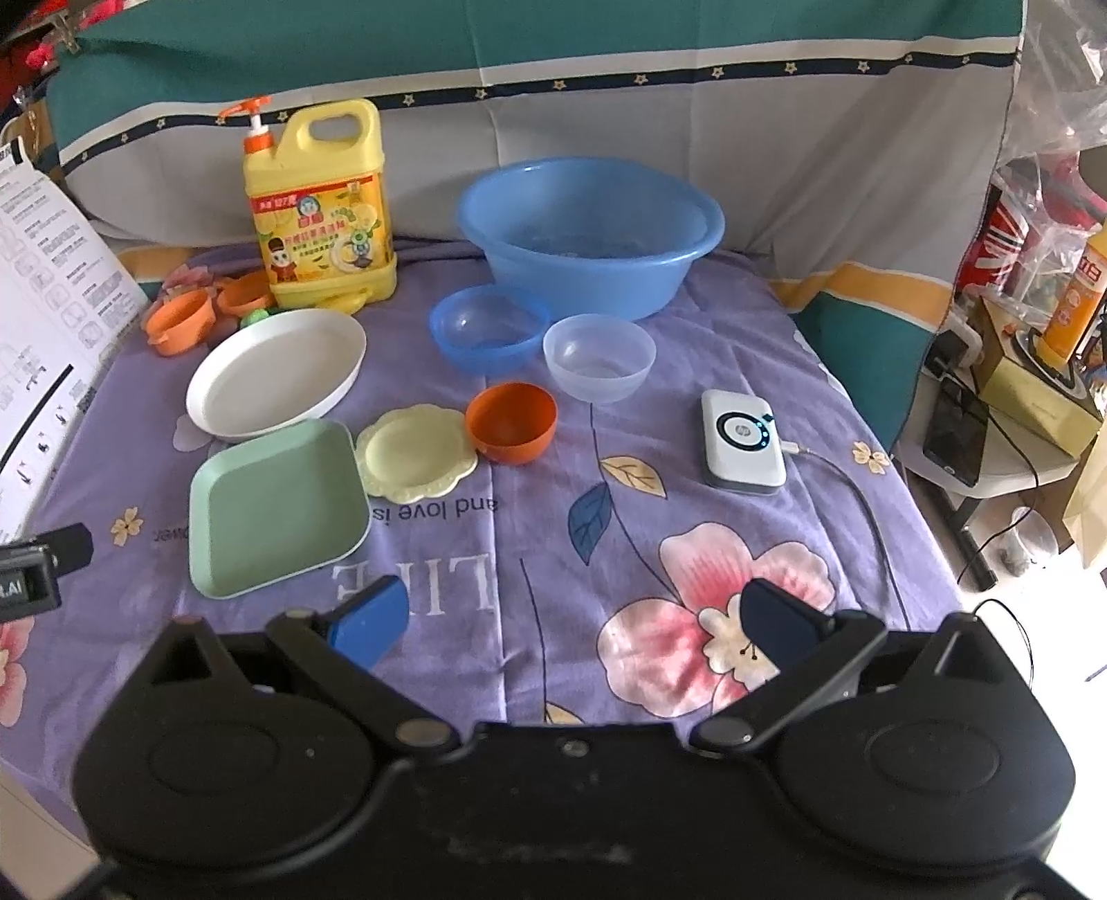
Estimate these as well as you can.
the pale yellow scalloped dish physical width (centimeters): 8.7
